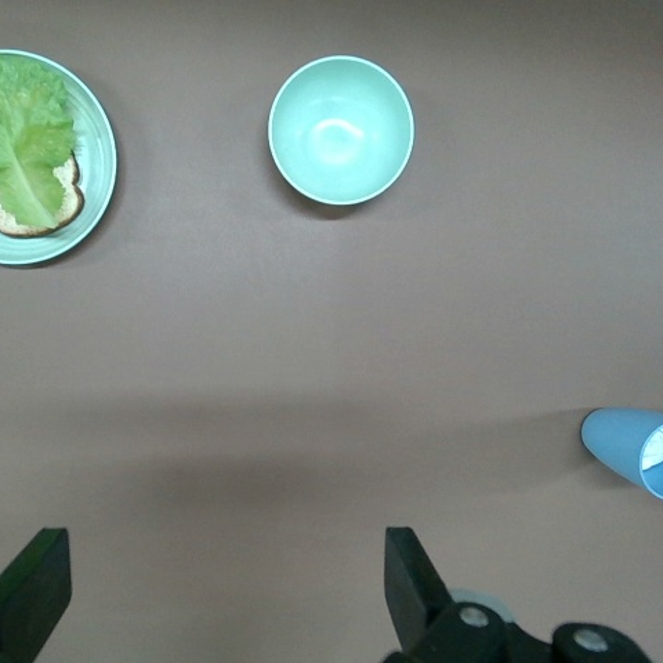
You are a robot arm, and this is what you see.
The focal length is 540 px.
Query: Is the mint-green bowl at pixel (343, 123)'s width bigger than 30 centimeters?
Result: no
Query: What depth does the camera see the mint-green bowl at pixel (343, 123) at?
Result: 52.6 centimeters
